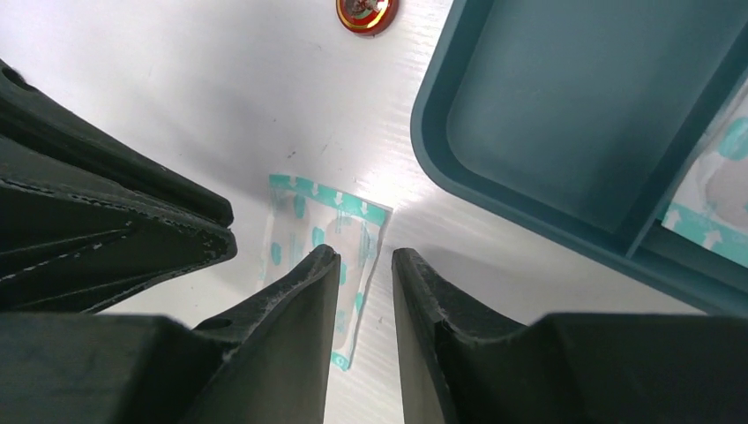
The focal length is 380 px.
Give the horizontal offset in the image from the fingertips to the tray seen at (x=575, y=92). 2.9 in right to line up with the tray seen at (x=575, y=92).
Along the tool's pointing axis, how far past the tip is the tray seen at (x=575, y=92)? Approximately 1.3 in.
